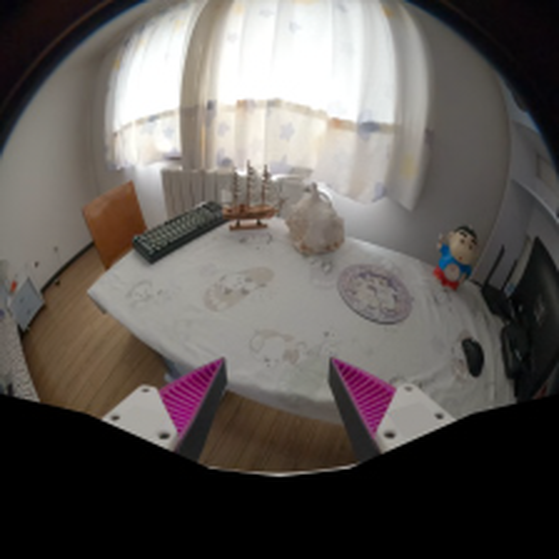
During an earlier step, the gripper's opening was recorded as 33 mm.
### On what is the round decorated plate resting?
On the cloth-covered table.

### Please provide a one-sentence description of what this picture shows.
A two-jawed gripper faces a cloth-covered table holding several household items in a room with a bright, curtained window.

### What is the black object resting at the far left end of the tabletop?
It is a keyboard.

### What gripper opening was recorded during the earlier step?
The recorded gripper opening was 33 mm.

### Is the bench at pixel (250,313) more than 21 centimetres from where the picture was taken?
yes

